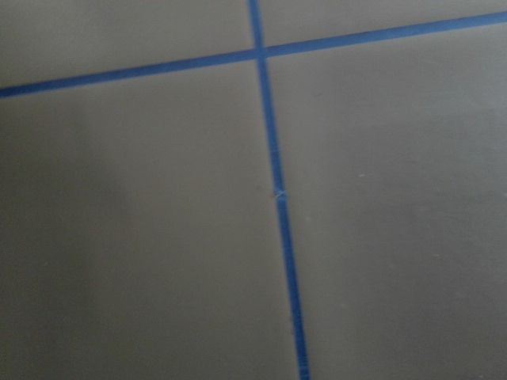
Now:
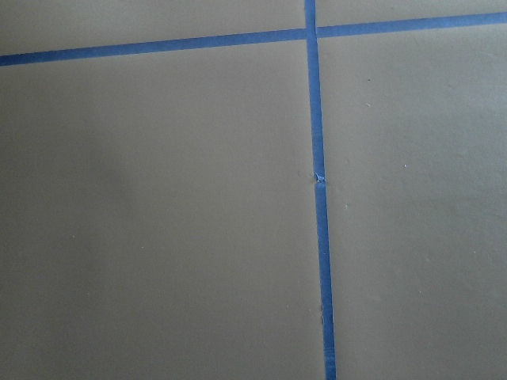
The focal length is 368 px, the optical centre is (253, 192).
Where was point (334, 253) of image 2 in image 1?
[299, 265]
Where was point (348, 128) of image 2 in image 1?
[303, 143]
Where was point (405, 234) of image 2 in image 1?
[367, 242]
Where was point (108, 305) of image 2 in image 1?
[83, 332]
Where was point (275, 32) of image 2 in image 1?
[226, 54]
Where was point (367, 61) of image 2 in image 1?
[317, 76]
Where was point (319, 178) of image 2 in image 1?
[280, 192]
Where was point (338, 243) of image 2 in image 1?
[302, 255]
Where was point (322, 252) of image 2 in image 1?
[288, 264]
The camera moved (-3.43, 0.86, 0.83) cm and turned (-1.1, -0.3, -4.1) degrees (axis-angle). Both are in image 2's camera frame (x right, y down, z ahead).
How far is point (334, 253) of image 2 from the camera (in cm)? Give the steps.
In image 1: (299, 265)
Lens distortion: small
Corrected for the turn = (299, 265) rotated by (1.1, 0.3, 4.1) degrees = (296, 261)
Disparity in x = 296 - 334 = -38 px
Pixels from centre = 296 - 253 = 43 px
Depth = (focal length × move right - pixels from centre × move ahead) / disparity = (368 × (-3.43) - 43 × 0.83) / (-38) = (-1262.24 - 35.69) / (-38) = -1297.93 / (-38) = 34.2 cm
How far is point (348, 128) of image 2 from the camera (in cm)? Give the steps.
In image 1: (303, 143)
Lens distortion: small
Corrected for the turn = (303, 143) rotated by (1.1, 0.3, 4.1) degrees = (309, 140)
Disparity in x = 309 - 348 = -39 px
Pixels from centre = 309 - 253 = 56 px
Depth = (focal length × move right - pixels from centre × move ahead) / disparity = (368 × (-3.43) - 56 × 0.83) / (-39) = (-1262.24 - 46.48) / (-39) = -1308.72 / (-39) = 33.6 cm
